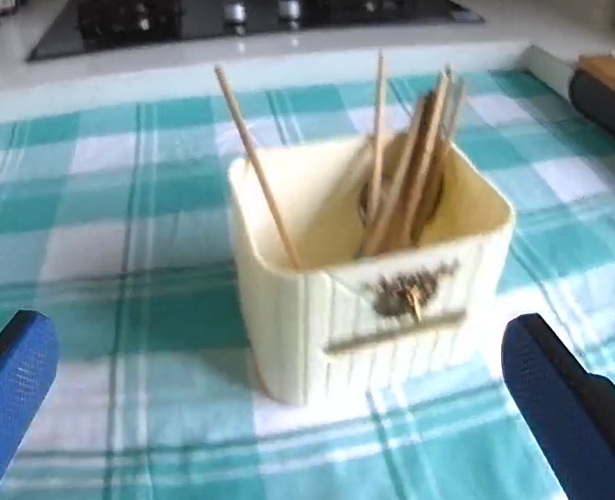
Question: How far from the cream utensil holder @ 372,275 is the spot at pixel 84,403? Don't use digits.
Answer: twenty-two centimetres

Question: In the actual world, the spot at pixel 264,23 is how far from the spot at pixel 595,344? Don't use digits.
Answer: sixty-six centimetres

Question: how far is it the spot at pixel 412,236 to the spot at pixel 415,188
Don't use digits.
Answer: three centimetres

